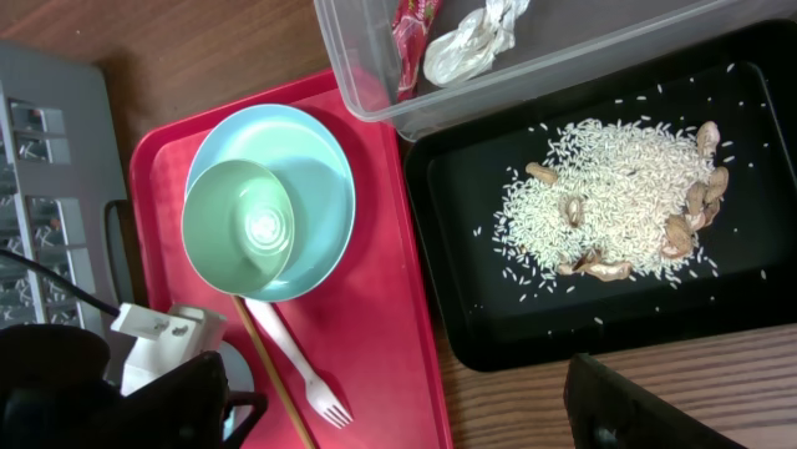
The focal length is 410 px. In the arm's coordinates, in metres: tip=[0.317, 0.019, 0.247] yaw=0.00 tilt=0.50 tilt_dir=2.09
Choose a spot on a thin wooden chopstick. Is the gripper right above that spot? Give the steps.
Thin wooden chopstick: at (303, 432)
Spot straight below the gripper: (476, 266)
Error right in the image ≈ -0.164 m
Error up in the image ≈ -0.164 m
Image right, in the arm's axes = (cos(yaw), sin(yaw)) = (cos(0.00), sin(0.00)) = (1.000, 0.000)
Image up, in the arm's axes = (-sin(yaw), cos(yaw)) = (0.000, 1.000)
Move = error right × image right + error up × image up = -0.164 × (1.000, 0.000) + (-0.164) × (0.000, 1.000) = (-0.164, -0.164) m
Target = tip + move = (0.317, 0.019) + (-0.164, -0.164) = (0.153, -0.145) m
Length of the move = √((-0.164)² + (-0.164)²) = 0.232 m
Lined up (within 0.02 m)? 0.232 ≥ 0.02, so no
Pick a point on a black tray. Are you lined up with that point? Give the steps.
Black tray: at (651, 313)
Spot straight below the gripper: (476, 266)
Error right in the image ≈ 0.131 m
Error up in the image ≈ -0.031 m
Image right, in the arm's axes = (cos(yaw), sin(yaw)) = (cos(0.00), sin(0.00)) = (1.000, 0.000)
Image up, in the arm's axes = (-sin(yaw), cos(yaw)) = (0.000, 1.000)
Move = error right × image right + error up × image up = 0.131 × (1.000, 0.000) + (-0.031) × (0.000, 1.000) = (0.131, -0.031) m
Target = tip + move = (0.317, 0.019) + (0.131, -0.031) = (0.448, -0.012) m
Length of the move = √(0.131² + (-0.031)²) = 0.135 m
Lined up (within 0.02 m)? 0.135 ≥ 0.02, so no
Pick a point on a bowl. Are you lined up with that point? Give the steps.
Bowl: at (239, 211)
Spot straight below the gripper: (476, 266)
Error right in the image ≈ -0.232 m
Error up in the image ≈ 0.048 m
Image right, in the arm's axes = (cos(yaw), sin(yaw)) = (cos(0.00), sin(0.00)) = (1.000, 0.000)
Image up, in the arm's axes = (-sin(yaw), cos(yaw)) = (0.000, 1.000)
Move = error right × image right + error up × image up = -0.232 × (1.000, 0.000) + 0.048 × (0.000, 1.000) = (-0.232, 0.048) m
Target = tip + move = (0.317, 0.019) + (-0.232, 0.048) = (0.085, 0.067) m
Length of the move = √((-0.232)² + 0.048²) = 0.237 m
Lined up (within 0.02 m)? 0.237 ≥ 0.02, so no
